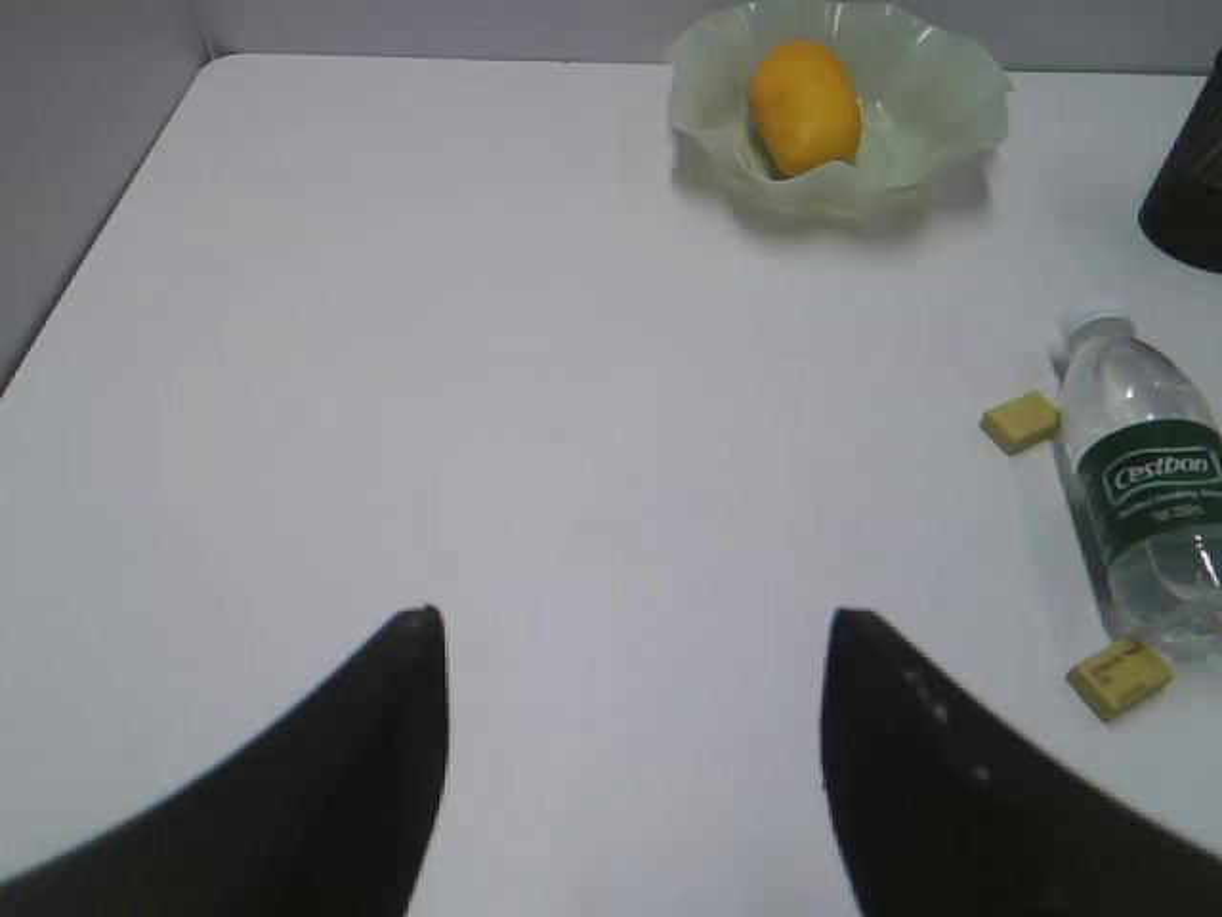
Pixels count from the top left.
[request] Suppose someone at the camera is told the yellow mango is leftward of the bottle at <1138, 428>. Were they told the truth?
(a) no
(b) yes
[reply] (b)
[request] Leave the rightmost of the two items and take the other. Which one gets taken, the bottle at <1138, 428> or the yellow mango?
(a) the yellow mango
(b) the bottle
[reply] (a)
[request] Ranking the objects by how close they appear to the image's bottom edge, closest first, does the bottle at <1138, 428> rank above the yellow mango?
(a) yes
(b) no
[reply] (a)
